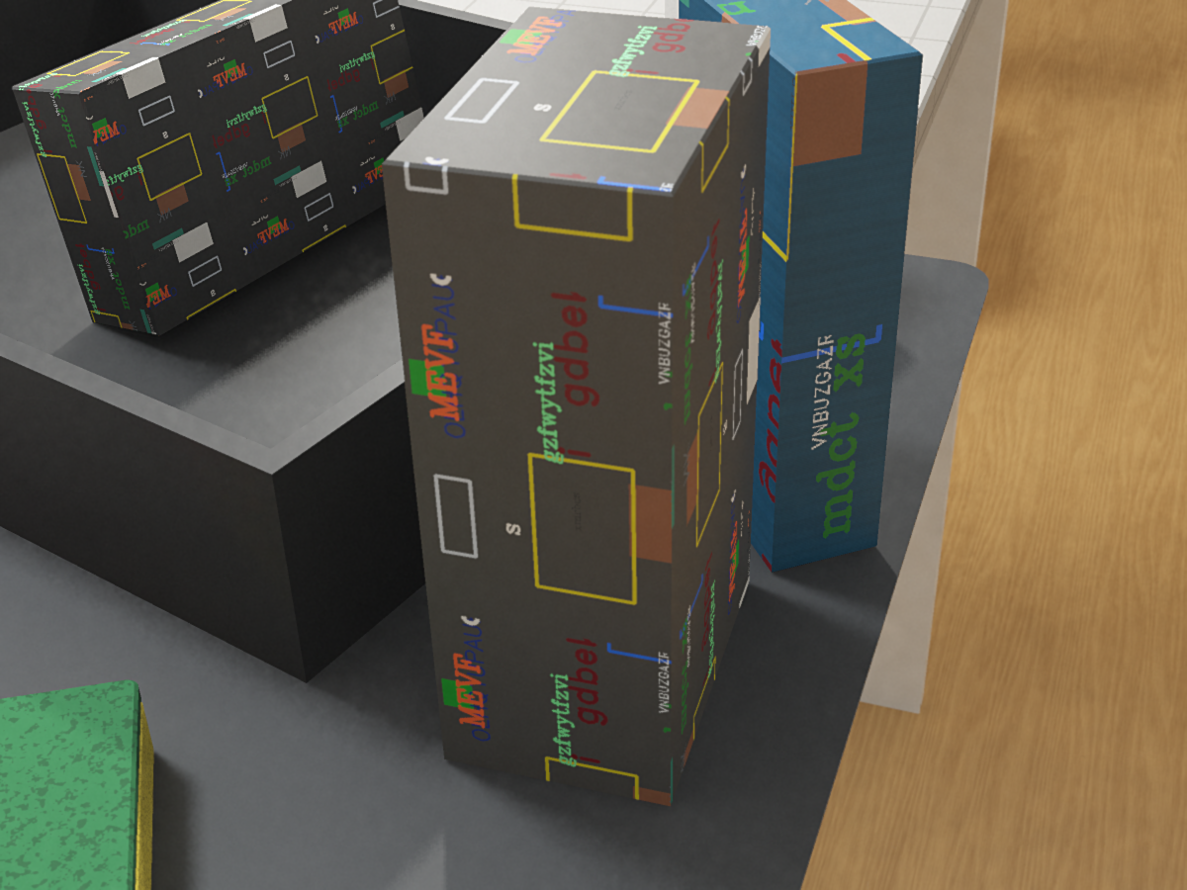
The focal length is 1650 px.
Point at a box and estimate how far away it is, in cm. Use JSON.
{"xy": [585, 385], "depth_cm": 36.8}
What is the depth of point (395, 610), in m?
0.506
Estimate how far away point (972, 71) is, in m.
1.078
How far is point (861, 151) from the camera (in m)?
0.442
